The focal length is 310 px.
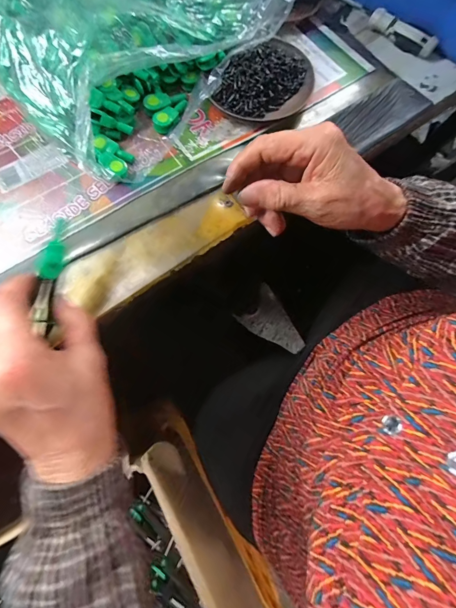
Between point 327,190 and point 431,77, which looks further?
point 431,77

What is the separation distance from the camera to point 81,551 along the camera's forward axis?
181 millimetres

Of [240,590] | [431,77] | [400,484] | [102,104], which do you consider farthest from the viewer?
[240,590]

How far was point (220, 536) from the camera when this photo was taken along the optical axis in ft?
1.436

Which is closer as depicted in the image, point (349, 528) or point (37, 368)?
point (37, 368)

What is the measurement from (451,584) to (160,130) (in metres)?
0.366

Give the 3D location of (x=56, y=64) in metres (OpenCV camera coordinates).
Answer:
(-0.152, -0.212, 0.228)

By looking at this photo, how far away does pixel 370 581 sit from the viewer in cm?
21.4

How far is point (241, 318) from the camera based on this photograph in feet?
3.015

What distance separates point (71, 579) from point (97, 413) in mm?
75

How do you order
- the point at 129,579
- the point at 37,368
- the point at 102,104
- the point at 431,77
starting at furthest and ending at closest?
the point at 431,77 → the point at 102,104 → the point at 129,579 → the point at 37,368

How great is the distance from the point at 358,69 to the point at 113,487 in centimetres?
44.2

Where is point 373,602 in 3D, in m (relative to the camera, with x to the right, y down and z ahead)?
(0.075, 0.156, 0.209)

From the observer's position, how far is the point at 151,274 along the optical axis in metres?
0.264

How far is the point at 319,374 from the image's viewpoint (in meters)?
0.350

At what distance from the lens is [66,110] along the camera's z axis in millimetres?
238

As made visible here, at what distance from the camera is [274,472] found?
0.367m

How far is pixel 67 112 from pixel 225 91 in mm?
154

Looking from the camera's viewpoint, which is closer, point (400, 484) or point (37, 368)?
point (37, 368)

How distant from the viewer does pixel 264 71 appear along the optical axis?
0.924ft

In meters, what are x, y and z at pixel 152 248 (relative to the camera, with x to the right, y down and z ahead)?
(-0.069, -0.052, 0.267)

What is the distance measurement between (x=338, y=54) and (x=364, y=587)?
45.9 centimetres

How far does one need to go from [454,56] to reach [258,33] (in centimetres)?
21.6
